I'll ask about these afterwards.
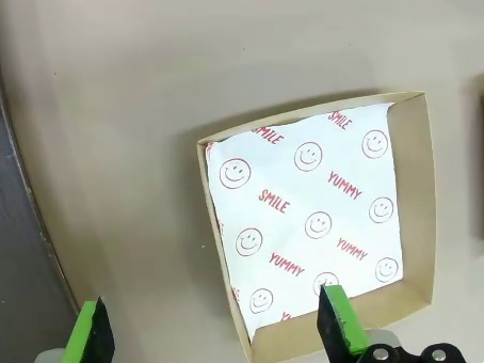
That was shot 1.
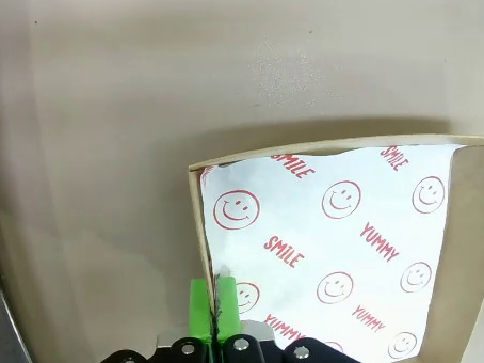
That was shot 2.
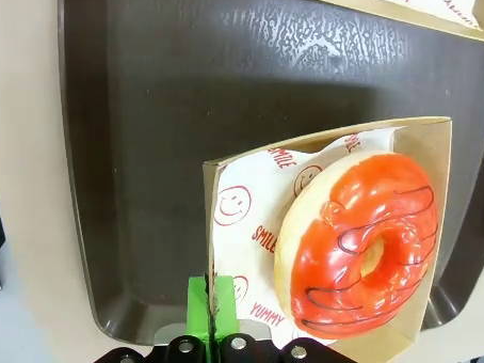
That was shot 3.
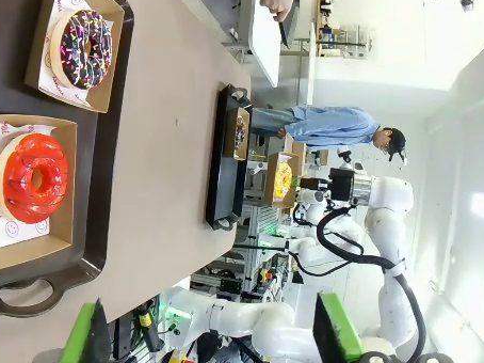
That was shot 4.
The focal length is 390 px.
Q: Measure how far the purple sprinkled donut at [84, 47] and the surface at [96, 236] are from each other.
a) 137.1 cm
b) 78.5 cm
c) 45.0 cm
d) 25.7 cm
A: d)
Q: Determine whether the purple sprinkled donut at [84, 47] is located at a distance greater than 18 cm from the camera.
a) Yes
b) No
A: a)
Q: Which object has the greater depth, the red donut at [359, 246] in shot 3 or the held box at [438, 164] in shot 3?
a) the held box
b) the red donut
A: a)
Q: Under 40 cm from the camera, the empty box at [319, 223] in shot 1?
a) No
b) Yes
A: b)
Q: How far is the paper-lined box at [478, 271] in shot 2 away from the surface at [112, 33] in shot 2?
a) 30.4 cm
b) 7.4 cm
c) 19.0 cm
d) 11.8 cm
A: c)
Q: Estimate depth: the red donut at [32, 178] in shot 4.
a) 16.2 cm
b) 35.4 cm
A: b)
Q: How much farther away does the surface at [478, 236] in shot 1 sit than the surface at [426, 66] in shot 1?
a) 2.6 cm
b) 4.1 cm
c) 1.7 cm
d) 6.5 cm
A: b)
